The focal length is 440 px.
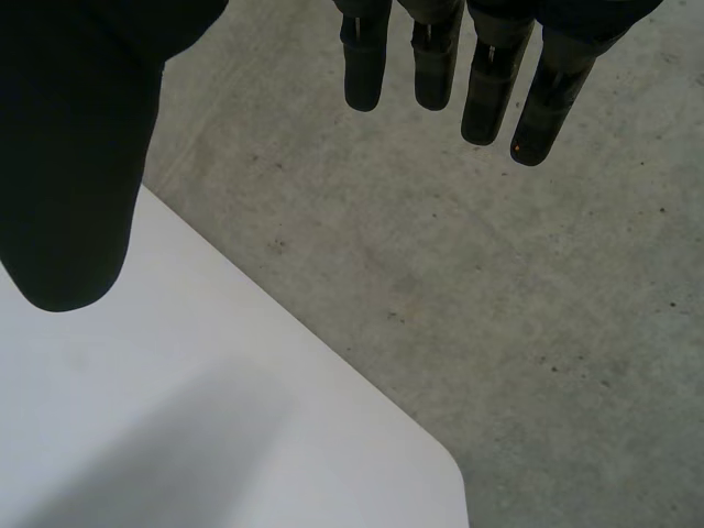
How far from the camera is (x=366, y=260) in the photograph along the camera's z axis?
2.144 feet

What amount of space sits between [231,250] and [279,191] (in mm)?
124

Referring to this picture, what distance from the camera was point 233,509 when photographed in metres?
0.370

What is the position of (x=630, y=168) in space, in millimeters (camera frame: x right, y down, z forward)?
(373, -121, 567)

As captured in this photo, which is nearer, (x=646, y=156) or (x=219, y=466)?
(x=219, y=466)

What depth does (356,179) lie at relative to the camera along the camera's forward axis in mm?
632

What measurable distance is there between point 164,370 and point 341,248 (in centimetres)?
31.1

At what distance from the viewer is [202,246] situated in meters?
0.664

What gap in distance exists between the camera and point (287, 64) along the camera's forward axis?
2.023 feet

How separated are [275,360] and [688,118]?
612mm

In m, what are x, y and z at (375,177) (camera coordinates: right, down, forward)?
(0.040, -0.120, 0.627)

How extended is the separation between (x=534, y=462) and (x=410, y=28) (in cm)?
66.8

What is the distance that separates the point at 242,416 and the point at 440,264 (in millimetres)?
345

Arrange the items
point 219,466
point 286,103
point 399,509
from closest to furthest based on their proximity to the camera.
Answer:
1. point 219,466
2. point 399,509
3. point 286,103

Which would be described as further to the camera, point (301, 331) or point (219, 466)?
point (301, 331)

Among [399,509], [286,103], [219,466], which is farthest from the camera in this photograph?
[286,103]

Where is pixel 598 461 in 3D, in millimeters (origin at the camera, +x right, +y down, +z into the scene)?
(381, 306, 652)

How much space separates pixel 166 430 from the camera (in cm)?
38.3

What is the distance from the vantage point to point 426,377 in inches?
26.55

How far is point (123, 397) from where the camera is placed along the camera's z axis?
38.0 centimetres

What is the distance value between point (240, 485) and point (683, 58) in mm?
701

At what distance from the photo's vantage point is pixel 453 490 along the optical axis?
611mm

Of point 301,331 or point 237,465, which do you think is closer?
point 237,465
